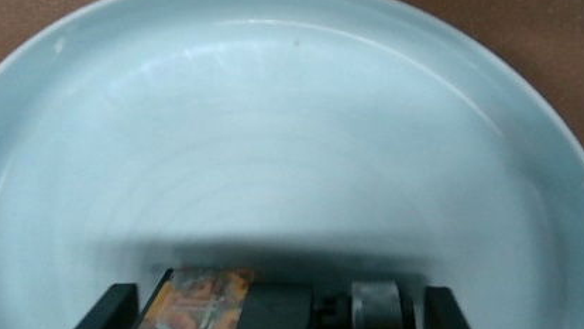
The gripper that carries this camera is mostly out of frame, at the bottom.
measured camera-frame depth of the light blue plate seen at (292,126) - 14.1 cm.
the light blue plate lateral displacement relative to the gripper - Right 0.5 cm.
